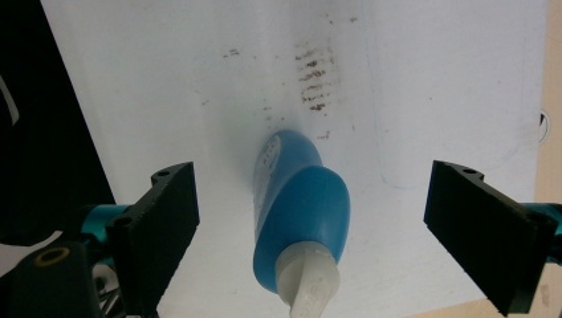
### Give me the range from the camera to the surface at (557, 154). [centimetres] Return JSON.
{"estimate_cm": 38.1}

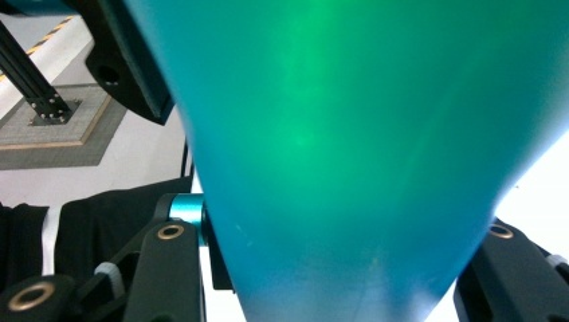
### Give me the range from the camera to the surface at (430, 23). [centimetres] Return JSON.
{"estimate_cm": 3.1}

